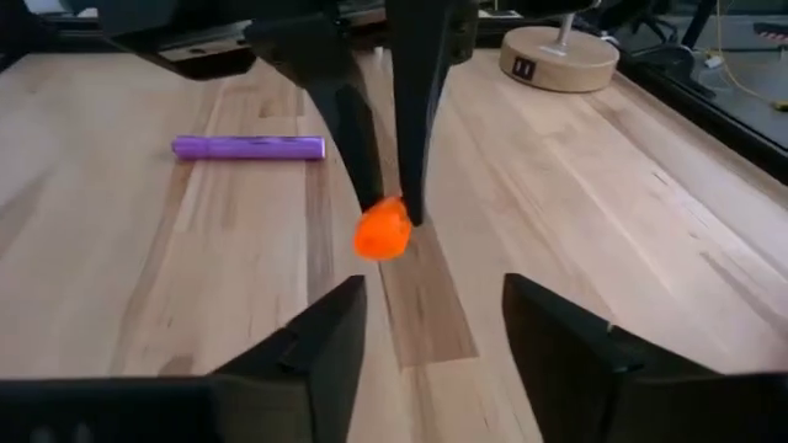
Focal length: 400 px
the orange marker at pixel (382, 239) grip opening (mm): 15
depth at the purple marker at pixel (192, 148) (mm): 319
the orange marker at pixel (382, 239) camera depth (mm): 109
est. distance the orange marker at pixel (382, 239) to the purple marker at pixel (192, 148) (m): 0.27
